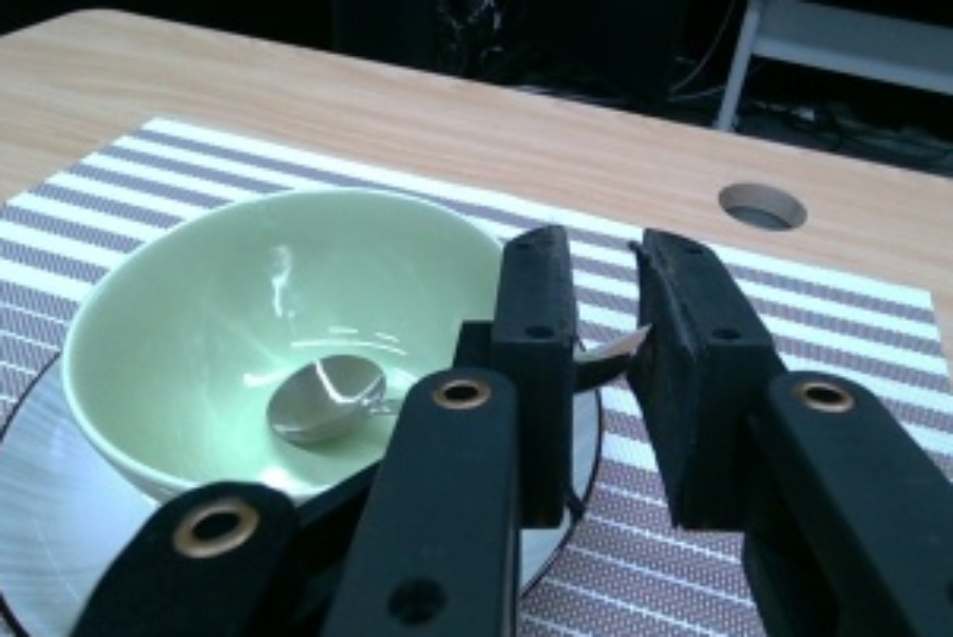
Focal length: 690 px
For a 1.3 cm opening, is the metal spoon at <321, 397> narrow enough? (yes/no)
no
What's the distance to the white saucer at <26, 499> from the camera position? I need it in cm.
19.0 cm
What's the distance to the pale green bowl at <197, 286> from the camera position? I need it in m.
0.217 m
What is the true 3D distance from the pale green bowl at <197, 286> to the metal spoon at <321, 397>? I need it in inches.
2.1 in
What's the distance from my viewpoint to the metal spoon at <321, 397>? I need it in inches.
8.4 in
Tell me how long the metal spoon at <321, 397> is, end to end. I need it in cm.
3.6 cm
